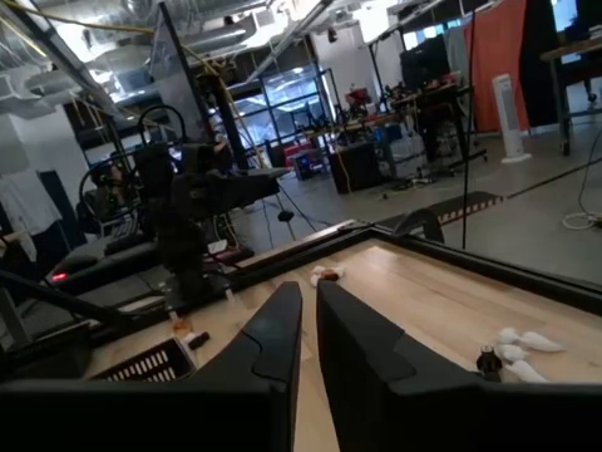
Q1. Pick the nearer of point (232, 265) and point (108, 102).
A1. point (232, 265)

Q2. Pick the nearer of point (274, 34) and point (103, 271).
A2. point (103, 271)

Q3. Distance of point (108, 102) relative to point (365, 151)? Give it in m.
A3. My estimate is 3.05 meters.

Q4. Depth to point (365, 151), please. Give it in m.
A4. 5.11 meters or so.

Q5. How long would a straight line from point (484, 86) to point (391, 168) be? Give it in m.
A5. It comes to 1.39 meters.

